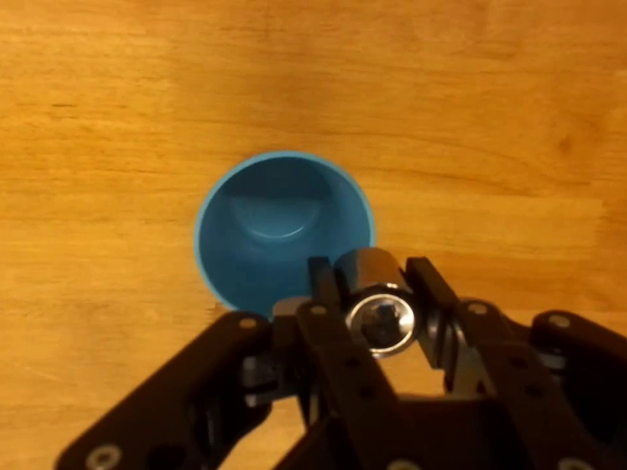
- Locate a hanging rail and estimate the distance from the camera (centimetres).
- I don't see the hanging rail anywhere in the frame.
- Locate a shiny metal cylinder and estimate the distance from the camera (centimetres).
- (x=376, y=297), 14.6 cm
